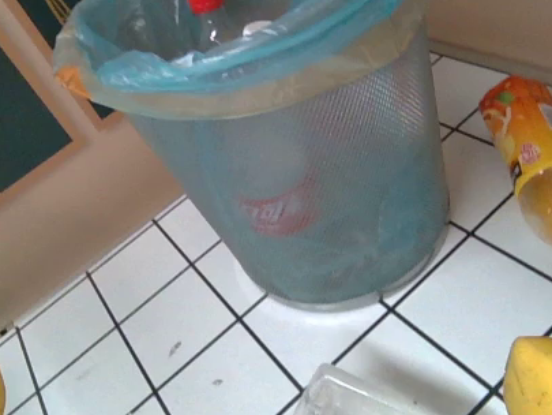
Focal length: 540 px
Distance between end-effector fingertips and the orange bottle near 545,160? 0.410 meters
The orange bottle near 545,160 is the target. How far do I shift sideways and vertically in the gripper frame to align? 0.240 meters to the right / 0.108 meters down
